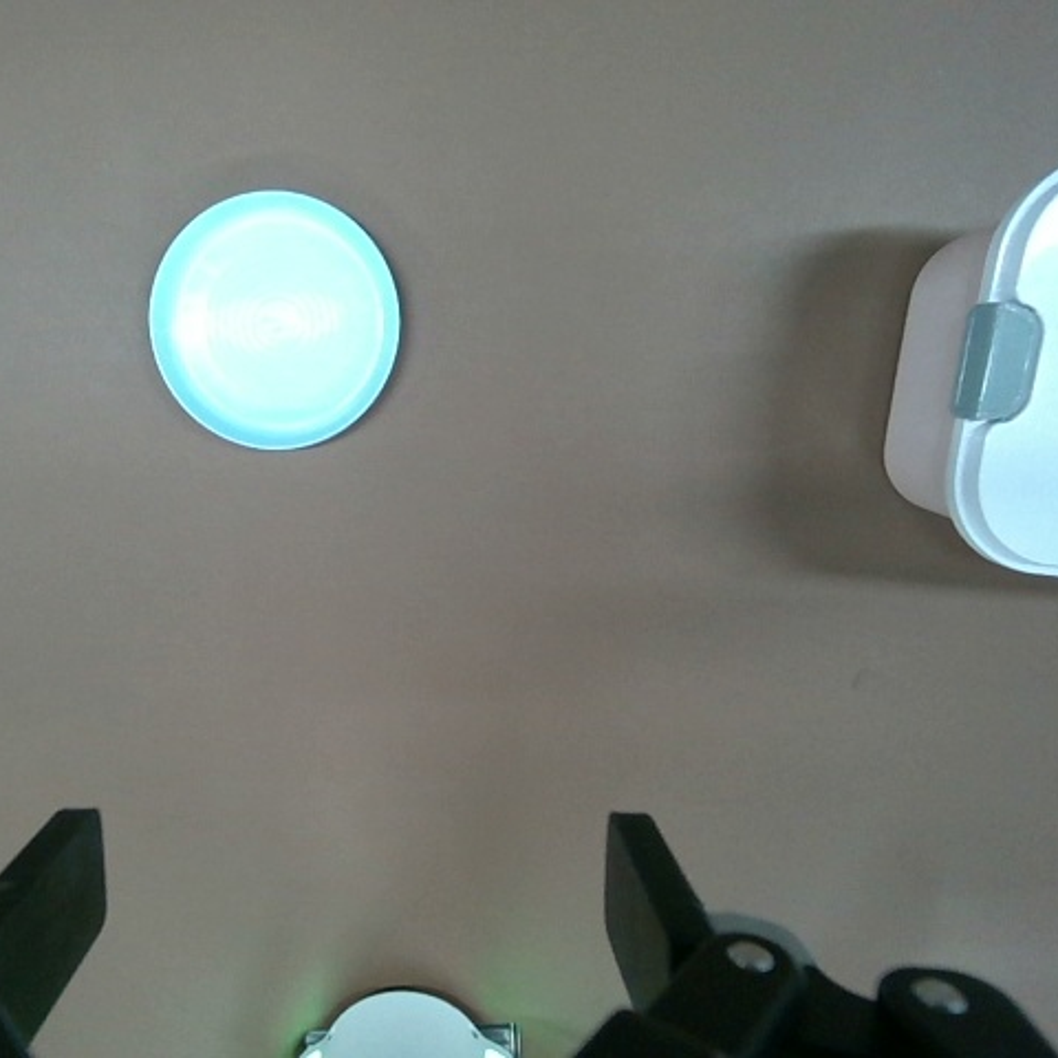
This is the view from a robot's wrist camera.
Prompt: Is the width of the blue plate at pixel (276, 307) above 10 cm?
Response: Yes.

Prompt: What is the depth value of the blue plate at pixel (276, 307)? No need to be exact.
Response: Somewhere near 63 cm.

